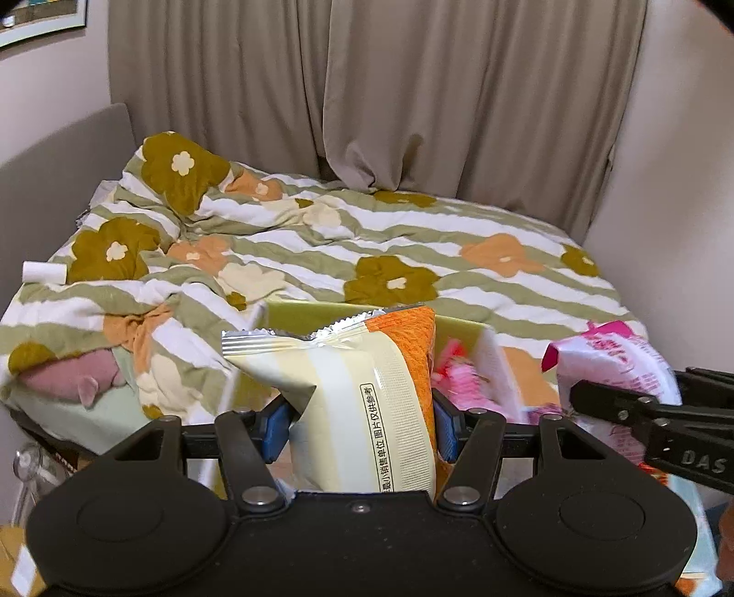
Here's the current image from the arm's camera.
[request] Is the spot at <599, 419> farther from the camera than the spot at <193, 351>? Format: JSON
[reply] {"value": false}
[request] whats closer to the camera the spot at <522, 167> or the spot at <284, 534>
Format: JSON
[reply] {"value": "spot at <284, 534>"}
[request] I need to know: is the spot at <191, 297> over 1000 mm from the camera? Format: JSON
[reply] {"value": false}
